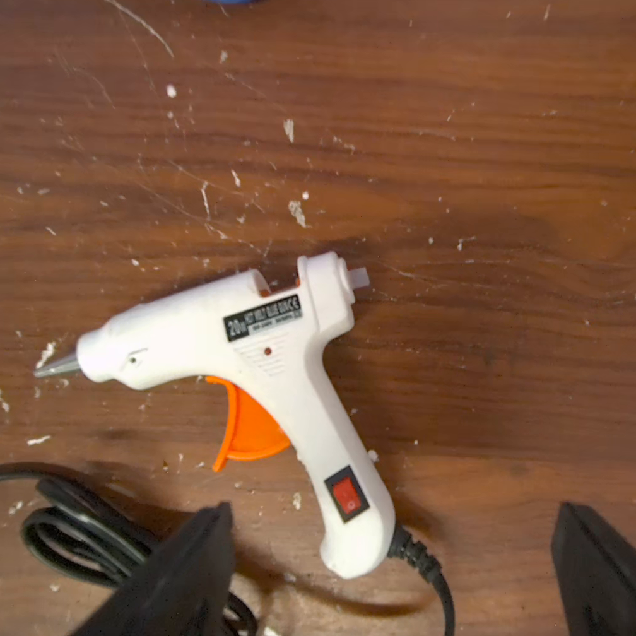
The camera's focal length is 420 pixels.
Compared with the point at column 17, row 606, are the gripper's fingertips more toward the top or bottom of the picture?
top

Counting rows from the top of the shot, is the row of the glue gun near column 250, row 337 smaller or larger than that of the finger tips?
smaller

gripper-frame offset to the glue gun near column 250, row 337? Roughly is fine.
5 centimeters to the left, 0 centimeters up, 7 centimeters forward

